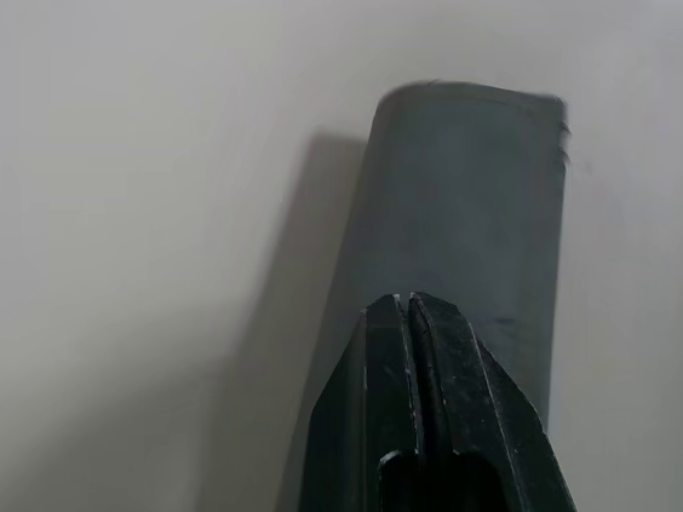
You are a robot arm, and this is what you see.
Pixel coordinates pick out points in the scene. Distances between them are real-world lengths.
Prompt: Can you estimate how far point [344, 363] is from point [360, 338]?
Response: about 0.5 cm

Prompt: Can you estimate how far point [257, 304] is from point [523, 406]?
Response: about 8.0 cm

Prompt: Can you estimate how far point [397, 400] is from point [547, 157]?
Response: about 8.7 cm

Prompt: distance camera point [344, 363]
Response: about 7.2 cm

